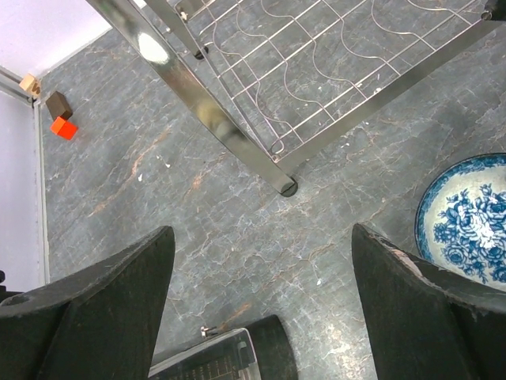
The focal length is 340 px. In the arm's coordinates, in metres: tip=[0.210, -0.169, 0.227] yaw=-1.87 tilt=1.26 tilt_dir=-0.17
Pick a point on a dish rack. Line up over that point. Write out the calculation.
Dish rack: at (313, 59)
Spot straight below the gripper: (344, 280)
Offset right in the picture ≈ -0.015 m
Offset up in the picture ≈ 0.269 m
Picture right, in the arm's axes = (cos(yaw), sin(yaw)) = (cos(-1.87), sin(-1.87)) = (-0.295, -0.956)
Picture up, in the arm's axes = (-sin(yaw), cos(yaw)) = (0.956, -0.295)
Move = offset right · picture right + offset up · picture up = -0.015 · (-0.295, -0.956) + 0.269 · (0.956, -0.295) = (0.262, -0.065) m
Goal = tip + move = (0.210, -0.169) + (0.262, -0.065) = (0.472, -0.234) m
Length of the move = √(0.262² + (-0.065)²) = 0.270 m
Lined up before the move (within 0.02 m)? 0.270 ≥ 0.02, so no
